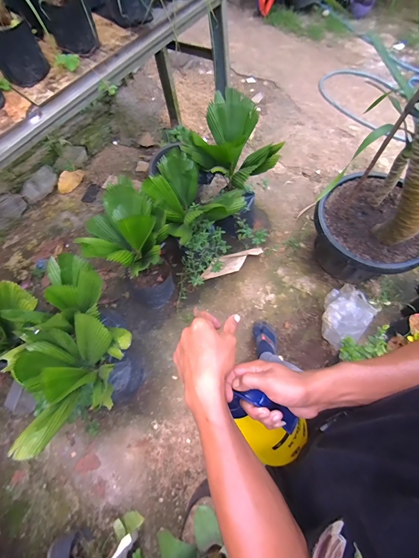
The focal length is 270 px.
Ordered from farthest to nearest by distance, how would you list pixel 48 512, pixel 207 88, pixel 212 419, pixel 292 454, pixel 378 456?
pixel 207 88
pixel 48 512
pixel 292 454
pixel 212 419
pixel 378 456

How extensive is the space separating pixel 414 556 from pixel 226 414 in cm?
18.1

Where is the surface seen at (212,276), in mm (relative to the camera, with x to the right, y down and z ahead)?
(19, -11, 1456)

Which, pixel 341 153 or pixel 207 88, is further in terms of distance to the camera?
pixel 207 88

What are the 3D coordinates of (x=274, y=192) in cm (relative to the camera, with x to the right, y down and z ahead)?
(40.7, -54.6, 172.0)

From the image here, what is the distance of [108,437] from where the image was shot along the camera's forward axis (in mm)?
1213

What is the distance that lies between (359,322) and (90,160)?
1.968 m

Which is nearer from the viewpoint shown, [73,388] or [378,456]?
[378,456]

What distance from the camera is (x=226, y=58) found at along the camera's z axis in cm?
127.1

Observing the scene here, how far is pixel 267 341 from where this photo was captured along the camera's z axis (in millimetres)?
1293

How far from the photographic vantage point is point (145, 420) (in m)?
1.230

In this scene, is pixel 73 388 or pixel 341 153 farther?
pixel 341 153

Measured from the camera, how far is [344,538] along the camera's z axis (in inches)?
9.15

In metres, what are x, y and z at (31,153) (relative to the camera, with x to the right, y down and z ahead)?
(-1.056, -0.744, 1.625)

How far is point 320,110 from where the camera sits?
1.996 meters

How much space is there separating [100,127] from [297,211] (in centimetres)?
144.8

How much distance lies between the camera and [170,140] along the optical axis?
177.4 cm

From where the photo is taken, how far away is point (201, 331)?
0.366 meters

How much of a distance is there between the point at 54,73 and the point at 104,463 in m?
1.452

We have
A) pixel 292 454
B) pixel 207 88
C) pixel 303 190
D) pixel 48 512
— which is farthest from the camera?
pixel 207 88

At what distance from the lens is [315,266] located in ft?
4.819

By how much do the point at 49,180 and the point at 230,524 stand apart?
203.9 cm

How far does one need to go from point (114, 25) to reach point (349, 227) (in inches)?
45.19
